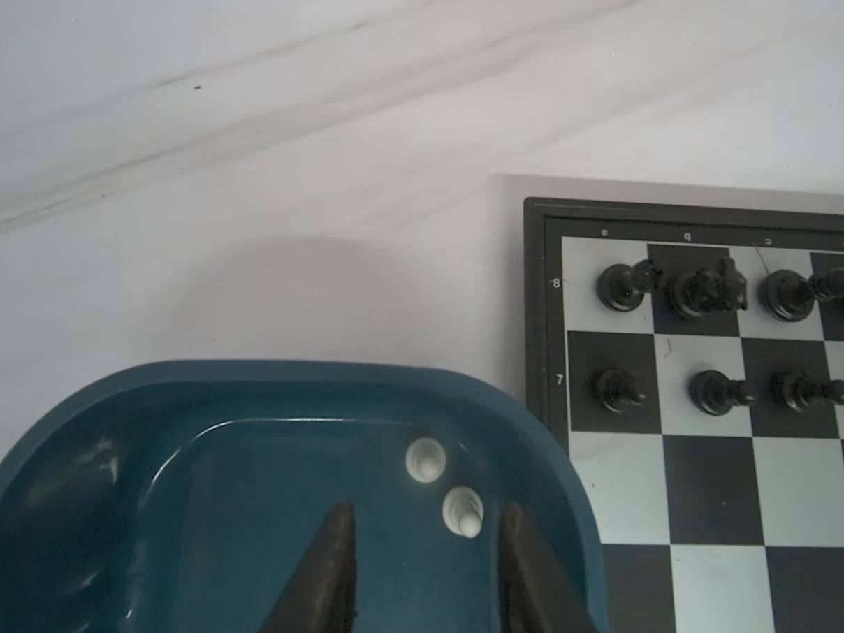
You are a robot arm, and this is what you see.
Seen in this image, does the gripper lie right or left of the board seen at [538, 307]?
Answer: left
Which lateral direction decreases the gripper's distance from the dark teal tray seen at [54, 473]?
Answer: left
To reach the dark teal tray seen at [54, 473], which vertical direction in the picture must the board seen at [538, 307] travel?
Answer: down
